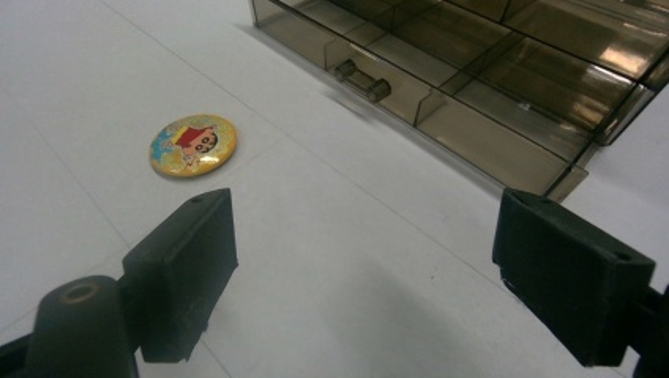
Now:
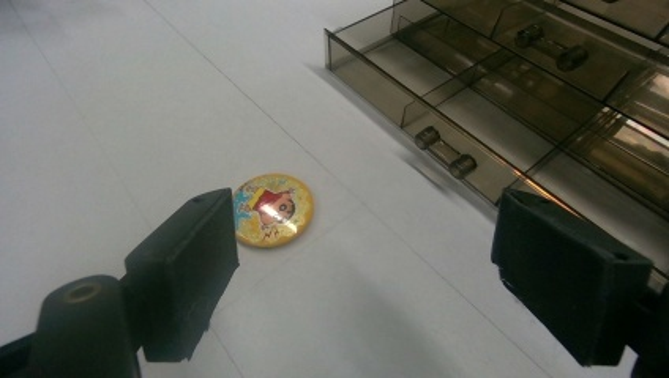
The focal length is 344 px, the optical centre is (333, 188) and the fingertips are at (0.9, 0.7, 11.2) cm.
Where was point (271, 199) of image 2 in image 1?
[194, 134]
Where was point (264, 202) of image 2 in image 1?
[187, 137]
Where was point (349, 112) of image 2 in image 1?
[276, 61]
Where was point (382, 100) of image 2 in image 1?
[307, 48]
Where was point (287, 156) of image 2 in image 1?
[213, 100]
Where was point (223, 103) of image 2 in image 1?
[149, 60]
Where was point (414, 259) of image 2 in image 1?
[335, 176]
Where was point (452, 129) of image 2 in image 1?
[365, 56]
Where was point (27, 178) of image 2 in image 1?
out of view
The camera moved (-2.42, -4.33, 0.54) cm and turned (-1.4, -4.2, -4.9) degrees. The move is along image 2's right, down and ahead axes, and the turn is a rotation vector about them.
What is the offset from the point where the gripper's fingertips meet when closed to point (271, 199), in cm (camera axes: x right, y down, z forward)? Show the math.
Same point in image 1: (194, 134)
Lens distortion: small
Without the rotation = (194, 134) rotated by (1.4, 4.2, 4.9) degrees = (227, 116)
Shift in y = 116 - 199 = -83 px
Pixels from centre = 116 - 188 = -72 px
Depth = (focal length * move down - pixels from centre * move ahead) / shift = (344 * (-4.33) - (-72) * 0.54) / (-83) = (-1489.52 - (-38.88)) / (-83) = -1450.64 / (-83) = 17.5 cm
Right of the camera = (x - centre x) * depth / focal length = (271 - 333) * 17.5 / 344 = -3.2 cm
Down from the camera = (y - centre y) * depth / focal length = (199 - 188) * 17.5 / 344 = 0.6 cm
Offset = (right, down, depth) - fingertips = (-3.2, 0.6, 17.5) - (0.9, 0.7, 11.2) = (-4.1, -0.1, 6.3) cm
Between the fingers? no
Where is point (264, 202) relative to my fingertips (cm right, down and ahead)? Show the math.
Same point in image 1: (187, 137)
Lens distortion: small
Without the rotation = (187, 137) rotated by (1.4, 4.2, 4.9) degrees = (220, 119)
Shift in y = 119 - 202 = -83 px
Pixels from centre = 119 - 188 = -69 px
Depth = (focal length * move down - pixels from centre * move ahead) / shift = (344 * (-4.33) - (-69) * 0.54) / (-83) = (-1489.52 - (-37.26)) / (-83) = -1452.26 / (-83) = 17.5 cm
Right of the camera = (x - centre x) * depth / focal length = (264 - 333) * 17.5 / 344 = -3.5 cm
Down from the camera = (y - centre y) * depth / focal length = (202 - 188) * 17.5 / 344 = 0.7 cm
Offset = (right, down, depth) - fingertips = (-3.5, 0.7, 17.5) - (0.9, 0.7, 11.2) = (-4.4, 0.0, 6.3) cm
Between the fingers? no
